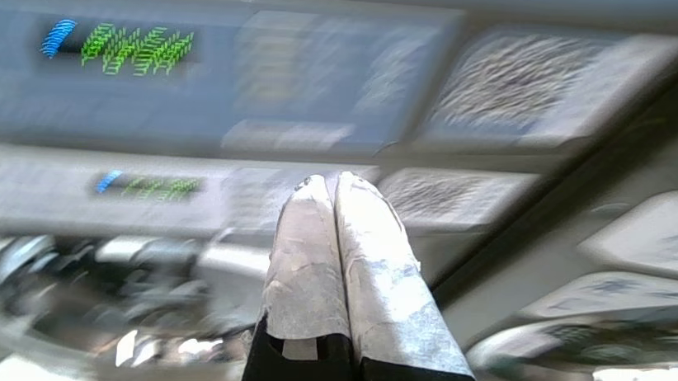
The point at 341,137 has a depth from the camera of 0.318 metres.
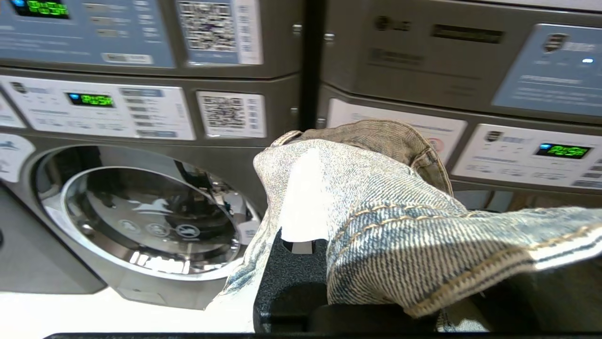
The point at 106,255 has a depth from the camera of 0.837 metres.
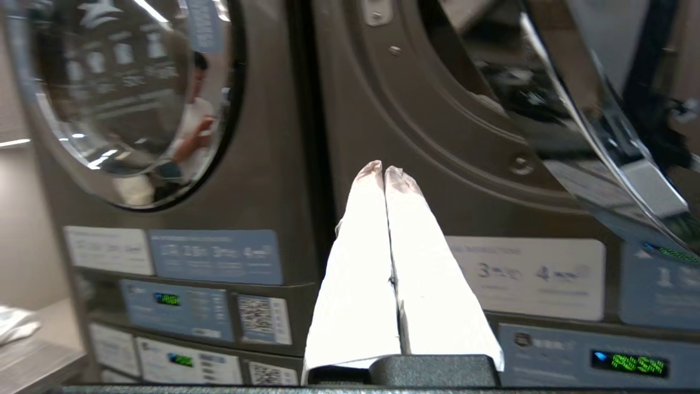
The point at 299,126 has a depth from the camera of 0.540 metres.
